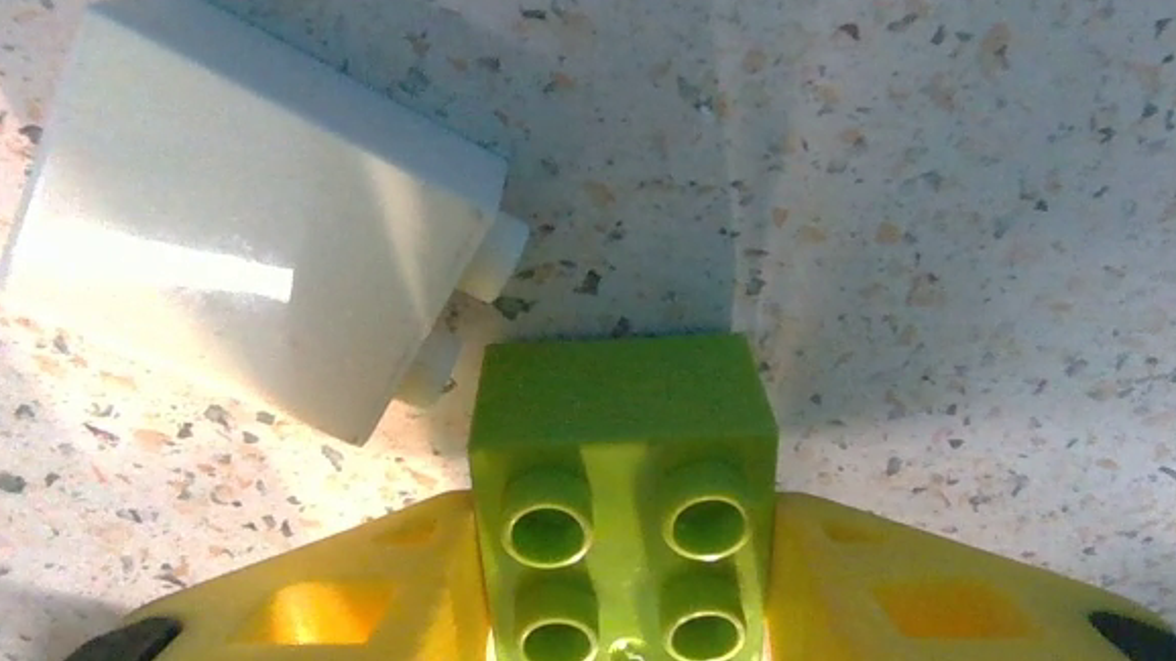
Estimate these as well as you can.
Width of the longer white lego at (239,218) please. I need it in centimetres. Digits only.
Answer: 3.8
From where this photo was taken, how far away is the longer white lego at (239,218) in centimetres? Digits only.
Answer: 7.3
